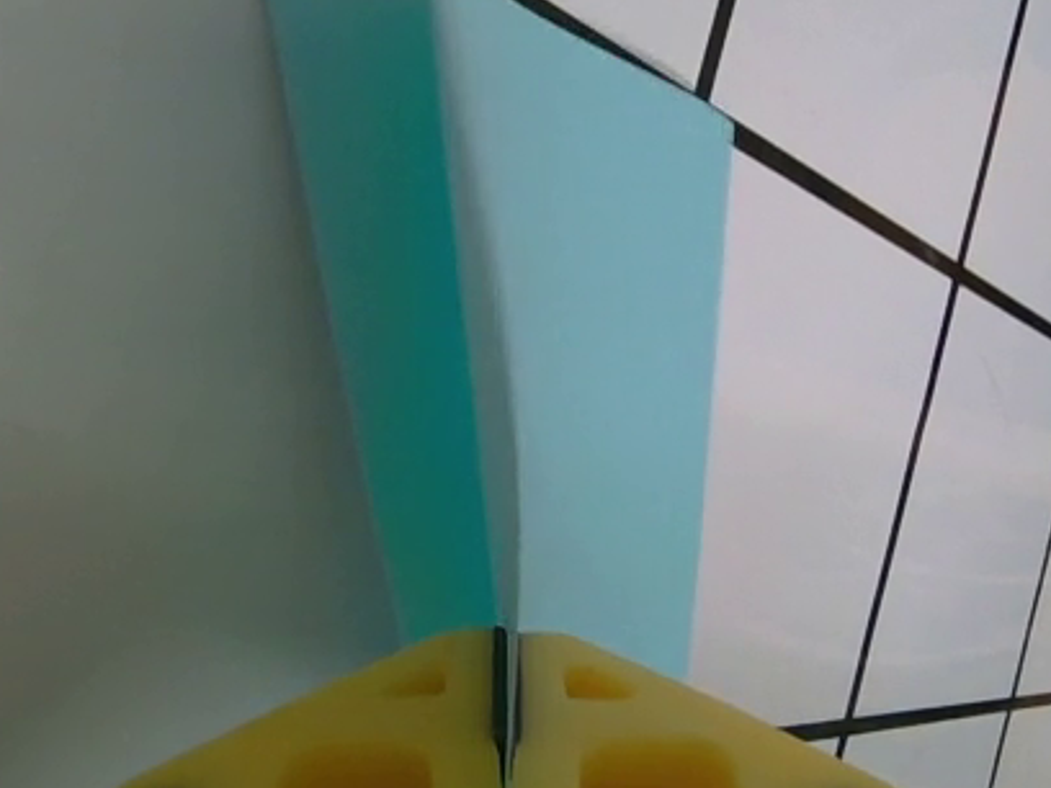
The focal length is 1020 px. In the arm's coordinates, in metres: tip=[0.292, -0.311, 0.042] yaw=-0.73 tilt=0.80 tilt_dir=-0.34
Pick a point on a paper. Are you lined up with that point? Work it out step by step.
Paper: at (524, 333)
Spot straight below the gripper: (310, 573)
Gap right in the picture ≈ 0.029 m
Gap up in the picture ≈ 0.025 m
Picture right, in the arm's axes = (cos(yaw), sin(yaw)) = (cos(-0.73), sin(-0.73)) = (0.745, -0.667)
Picture up, in the arm's axes = (-sin(yaw), cos(yaw)) = (0.667, 0.745)
Move = gap right × picture right + gap up × picture up = 0.029 × (0.745, -0.667) + 0.025 × (0.667, 0.745) = (0.038, -0.001) m
New position = tip + move = (0.292, -0.311) + (0.038, -0.001) = (0.330, -0.312) m
Distance to move = √(0.038² + (-0.001)²) = 0.038 m
Lined up (within 0.02 m)? 0.038 ≥ 0.02, so no
